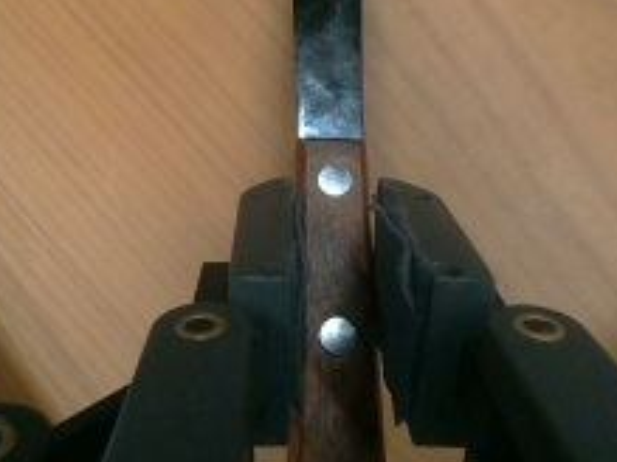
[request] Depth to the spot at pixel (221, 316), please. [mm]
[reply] about 73 millimeters
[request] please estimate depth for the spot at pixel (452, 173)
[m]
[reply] about 0.133 meters
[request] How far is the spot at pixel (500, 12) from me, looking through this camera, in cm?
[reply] about 14.0 centimeters
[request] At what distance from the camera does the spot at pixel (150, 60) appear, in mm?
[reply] about 136 millimeters
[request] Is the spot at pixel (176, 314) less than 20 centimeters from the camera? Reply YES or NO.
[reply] YES
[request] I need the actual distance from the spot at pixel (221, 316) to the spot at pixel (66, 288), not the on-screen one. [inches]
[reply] about 2.7 inches
